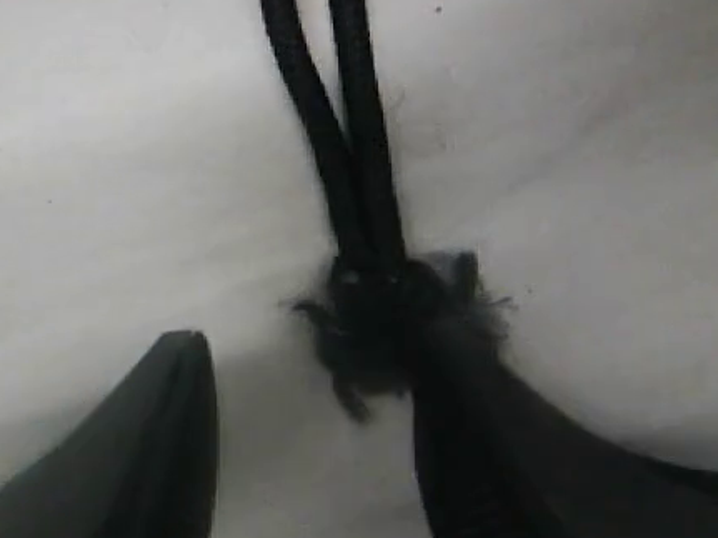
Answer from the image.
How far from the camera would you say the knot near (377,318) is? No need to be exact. Roughly 17 cm.
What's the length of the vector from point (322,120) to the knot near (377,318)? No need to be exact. Roughly 4 cm.
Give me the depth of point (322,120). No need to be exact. Roughly 16 cm.
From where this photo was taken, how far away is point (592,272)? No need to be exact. Roughly 17 cm.
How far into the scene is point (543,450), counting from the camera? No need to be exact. Roughly 8 cm.
